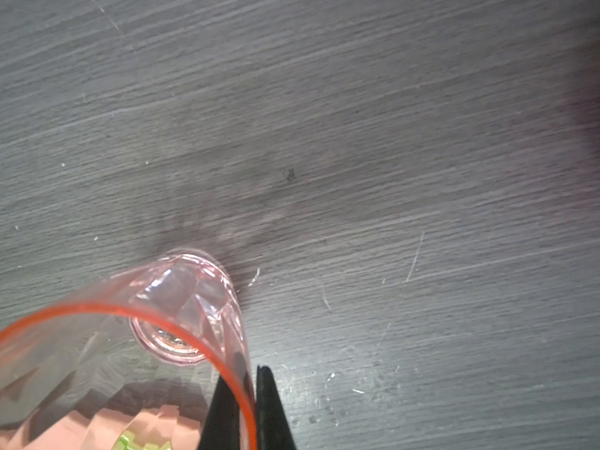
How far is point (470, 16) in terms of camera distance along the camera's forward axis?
15.9 cm

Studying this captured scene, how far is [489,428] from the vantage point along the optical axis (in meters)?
0.175

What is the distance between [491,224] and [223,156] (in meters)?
0.156

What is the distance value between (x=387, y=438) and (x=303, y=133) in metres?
0.179

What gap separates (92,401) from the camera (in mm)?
150

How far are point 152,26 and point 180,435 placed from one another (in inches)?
9.04

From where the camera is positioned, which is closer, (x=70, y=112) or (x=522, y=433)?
(x=70, y=112)

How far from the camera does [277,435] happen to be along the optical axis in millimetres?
64

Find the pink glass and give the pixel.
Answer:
(191,301)

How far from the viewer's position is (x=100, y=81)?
14.2 centimetres

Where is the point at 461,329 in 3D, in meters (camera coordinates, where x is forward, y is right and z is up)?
(0.170, 0.091, -0.057)

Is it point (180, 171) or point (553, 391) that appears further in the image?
point (553, 391)

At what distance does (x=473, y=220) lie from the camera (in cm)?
16.6

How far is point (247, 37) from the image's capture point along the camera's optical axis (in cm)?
14.9

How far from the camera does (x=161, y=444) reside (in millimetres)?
150

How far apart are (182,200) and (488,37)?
18.7 centimetres

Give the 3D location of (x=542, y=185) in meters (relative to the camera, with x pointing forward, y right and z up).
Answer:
(0.167, 0.128, 0.020)
